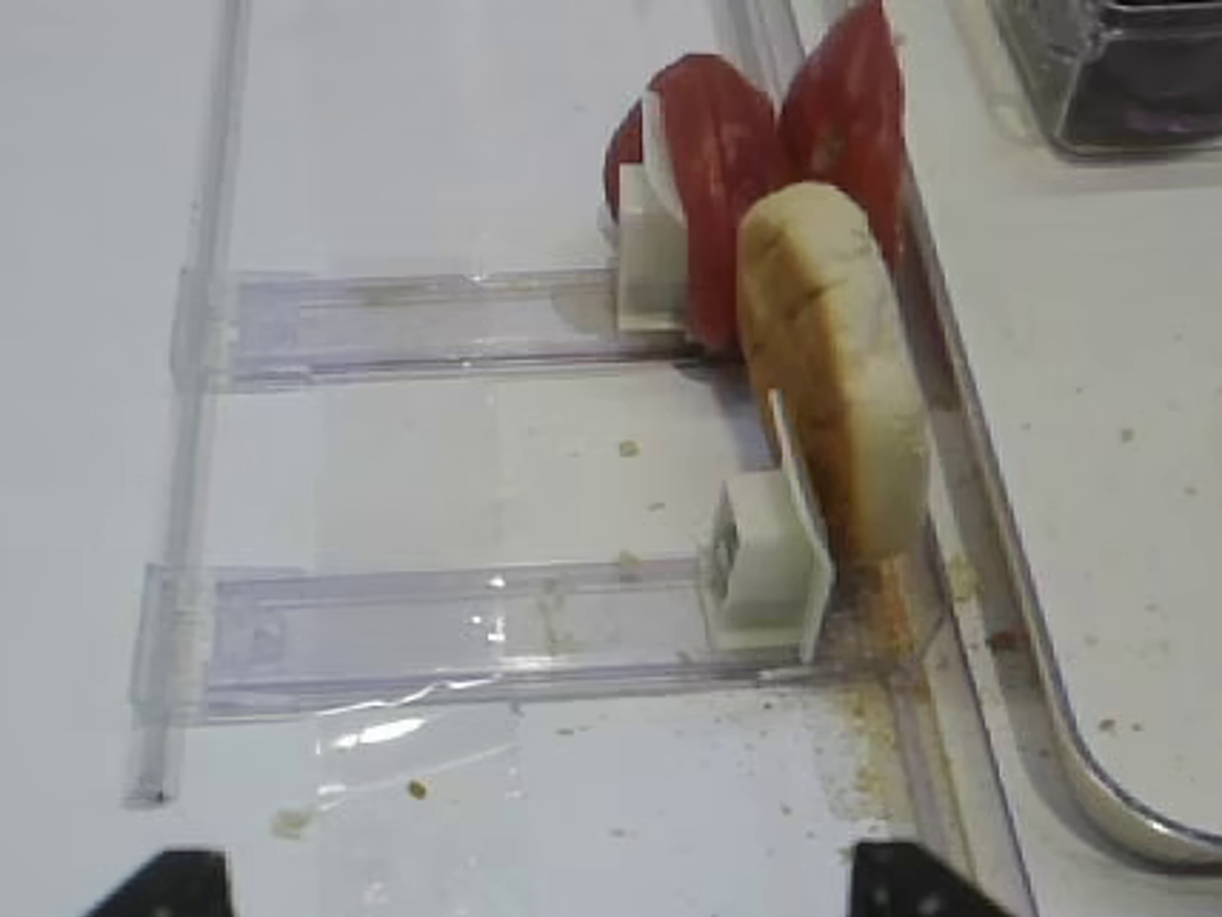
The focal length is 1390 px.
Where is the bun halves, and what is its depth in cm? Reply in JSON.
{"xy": [840, 401], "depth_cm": 26.9}
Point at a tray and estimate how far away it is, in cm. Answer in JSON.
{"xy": [1100, 804], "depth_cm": 29.2}
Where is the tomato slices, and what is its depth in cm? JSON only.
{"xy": [743, 147], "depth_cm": 33.8}
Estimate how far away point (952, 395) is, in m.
0.364
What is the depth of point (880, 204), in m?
0.333
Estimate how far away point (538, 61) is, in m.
0.451
